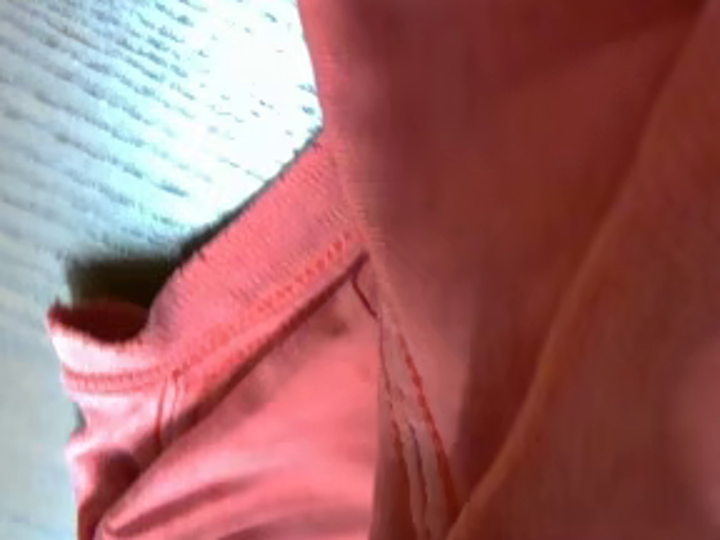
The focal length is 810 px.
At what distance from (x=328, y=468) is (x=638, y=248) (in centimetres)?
8.7

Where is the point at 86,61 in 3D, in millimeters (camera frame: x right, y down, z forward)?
(-42, -33, 138)

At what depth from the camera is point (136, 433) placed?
178 millimetres

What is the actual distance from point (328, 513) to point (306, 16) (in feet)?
0.364

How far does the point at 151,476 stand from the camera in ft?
0.576

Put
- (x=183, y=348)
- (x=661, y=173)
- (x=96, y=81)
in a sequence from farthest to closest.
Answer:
(x=183, y=348) → (x=96, y=81) → (x=661, y=173)

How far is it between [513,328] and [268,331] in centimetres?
5.7

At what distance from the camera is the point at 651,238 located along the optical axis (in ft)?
0.387

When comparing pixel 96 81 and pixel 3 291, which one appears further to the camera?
pixel 3 291

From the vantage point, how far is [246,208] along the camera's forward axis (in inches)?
6.00

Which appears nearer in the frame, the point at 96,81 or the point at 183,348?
the point at 96,81

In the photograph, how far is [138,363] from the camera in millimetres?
165

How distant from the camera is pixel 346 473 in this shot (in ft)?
0.578

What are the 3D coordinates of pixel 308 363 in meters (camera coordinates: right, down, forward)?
(-0.009, 0.019, 0.161)

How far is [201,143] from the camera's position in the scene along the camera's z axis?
145 millimetres

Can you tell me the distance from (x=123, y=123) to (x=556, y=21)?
73mm

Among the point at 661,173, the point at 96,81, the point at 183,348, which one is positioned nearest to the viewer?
the point at 661,173

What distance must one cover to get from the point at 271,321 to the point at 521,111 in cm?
6.6

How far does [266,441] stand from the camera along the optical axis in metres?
0.169

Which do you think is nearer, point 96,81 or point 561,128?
point 561,128

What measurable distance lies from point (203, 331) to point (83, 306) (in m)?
0.025

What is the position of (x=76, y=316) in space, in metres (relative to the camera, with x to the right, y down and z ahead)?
(-0.054, 0.009, 0.166)

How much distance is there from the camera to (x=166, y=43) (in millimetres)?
135
